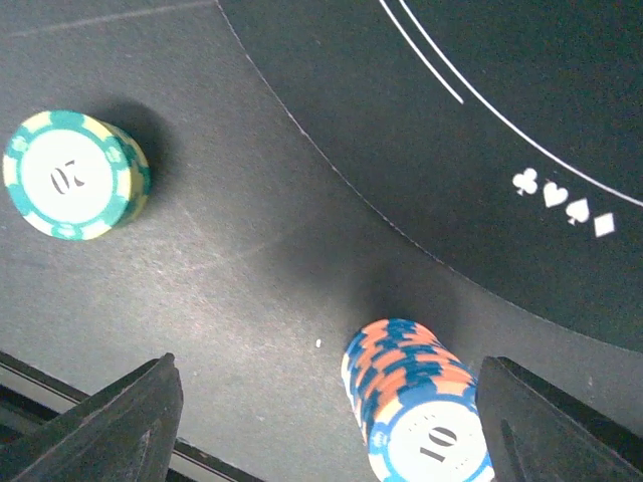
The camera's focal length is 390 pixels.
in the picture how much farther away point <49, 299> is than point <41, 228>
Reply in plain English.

About 2.6 cm further away.

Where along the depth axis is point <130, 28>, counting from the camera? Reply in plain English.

Somewhere near 13.1 cm.

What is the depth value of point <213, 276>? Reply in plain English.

Estimated at 14.6 cm.

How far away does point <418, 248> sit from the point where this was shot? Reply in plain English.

About 14.3 cm.

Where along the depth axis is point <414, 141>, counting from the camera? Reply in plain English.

Its depth is about 13.4 cm.

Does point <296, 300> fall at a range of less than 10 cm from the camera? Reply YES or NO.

NO

